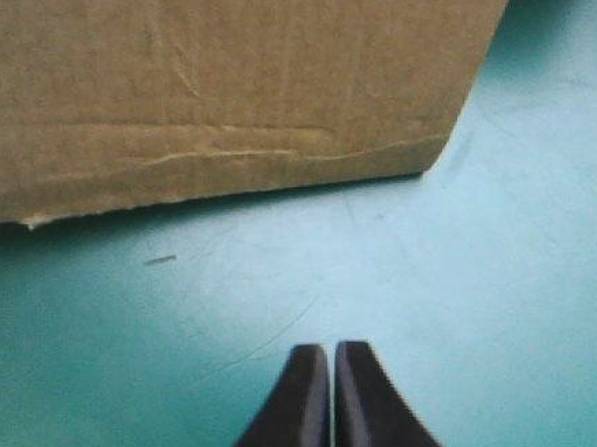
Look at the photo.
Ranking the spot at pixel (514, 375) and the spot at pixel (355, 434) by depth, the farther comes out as the spot at pixel (514, 375).
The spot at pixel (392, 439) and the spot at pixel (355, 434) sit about 0.2 inches from each other.
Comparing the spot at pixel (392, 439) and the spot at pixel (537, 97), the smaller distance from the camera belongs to the spot at pixel (392, 439).
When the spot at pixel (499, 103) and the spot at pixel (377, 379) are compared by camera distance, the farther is the spot at pixel (499, 103).
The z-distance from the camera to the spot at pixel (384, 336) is 7.9 inches.
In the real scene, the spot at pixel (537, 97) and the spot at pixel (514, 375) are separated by 3.5 inches, point to point.
